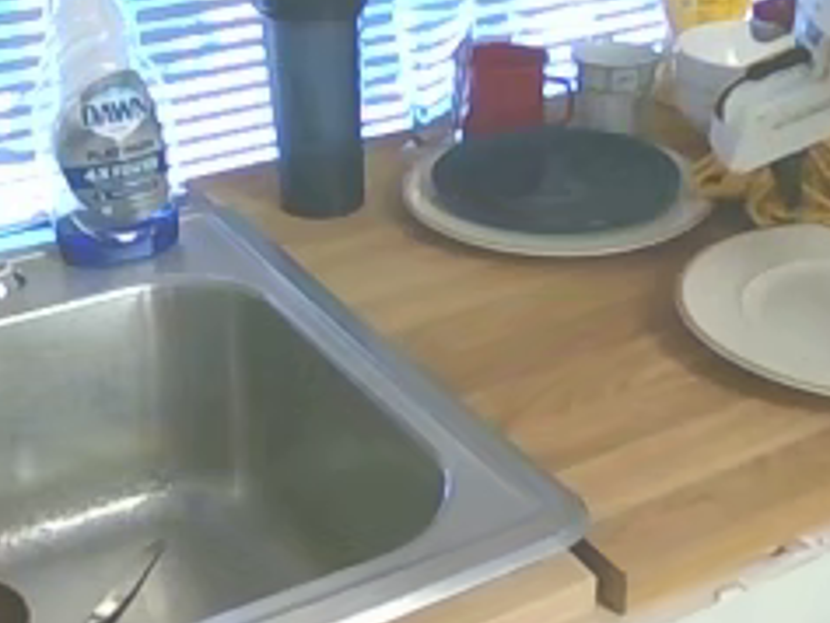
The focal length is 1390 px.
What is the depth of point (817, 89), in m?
0.934
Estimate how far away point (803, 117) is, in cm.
95.8
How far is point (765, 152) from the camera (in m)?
0.973
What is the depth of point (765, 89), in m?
0.932
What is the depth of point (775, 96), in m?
0.928
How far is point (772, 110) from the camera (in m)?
0.932
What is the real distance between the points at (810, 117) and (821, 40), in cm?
7.9
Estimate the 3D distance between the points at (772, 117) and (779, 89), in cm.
2.0
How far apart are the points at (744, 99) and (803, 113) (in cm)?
5.3
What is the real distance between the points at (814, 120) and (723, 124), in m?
0.065
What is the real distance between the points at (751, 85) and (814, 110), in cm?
6.5
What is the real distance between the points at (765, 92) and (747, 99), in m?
0.012
